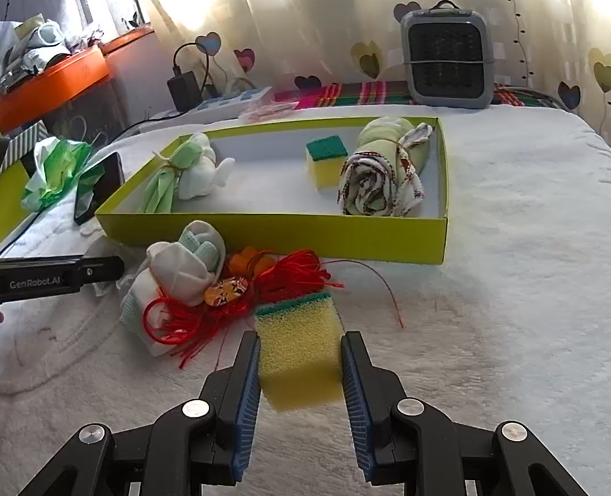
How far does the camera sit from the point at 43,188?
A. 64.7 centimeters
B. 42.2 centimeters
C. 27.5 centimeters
B
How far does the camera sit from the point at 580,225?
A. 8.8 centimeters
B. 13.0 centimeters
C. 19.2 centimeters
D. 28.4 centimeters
C
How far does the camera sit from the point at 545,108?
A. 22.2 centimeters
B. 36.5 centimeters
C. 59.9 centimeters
B
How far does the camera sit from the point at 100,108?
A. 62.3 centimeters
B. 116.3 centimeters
A
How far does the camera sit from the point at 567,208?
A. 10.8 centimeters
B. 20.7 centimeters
B
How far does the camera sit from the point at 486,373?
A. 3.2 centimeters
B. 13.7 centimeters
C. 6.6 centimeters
B
